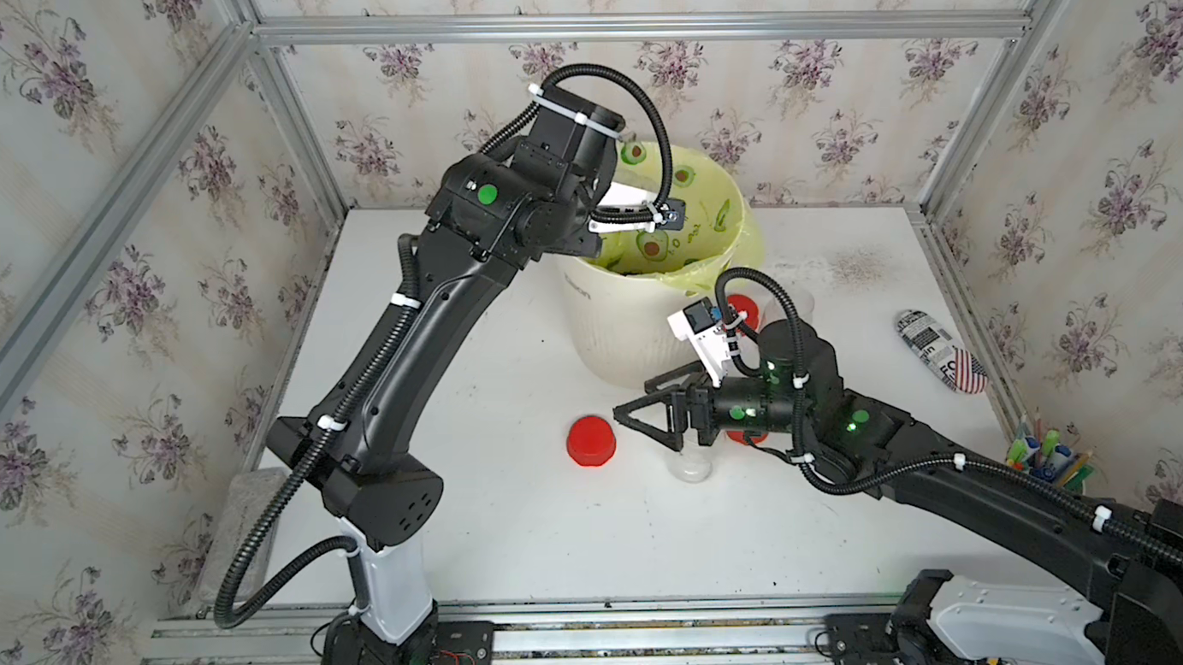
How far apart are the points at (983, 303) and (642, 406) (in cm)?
82.0
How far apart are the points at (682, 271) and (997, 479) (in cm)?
37.7
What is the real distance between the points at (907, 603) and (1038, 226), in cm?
65.0
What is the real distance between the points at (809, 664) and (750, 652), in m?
0.069
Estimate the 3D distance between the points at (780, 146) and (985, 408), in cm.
56.0
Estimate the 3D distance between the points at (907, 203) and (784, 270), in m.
0.352
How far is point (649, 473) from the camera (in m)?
0.902
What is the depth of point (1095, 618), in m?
0.487
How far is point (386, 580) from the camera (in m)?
0.555
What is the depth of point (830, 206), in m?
1.286
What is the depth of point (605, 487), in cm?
88.5
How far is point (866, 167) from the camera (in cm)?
121.9
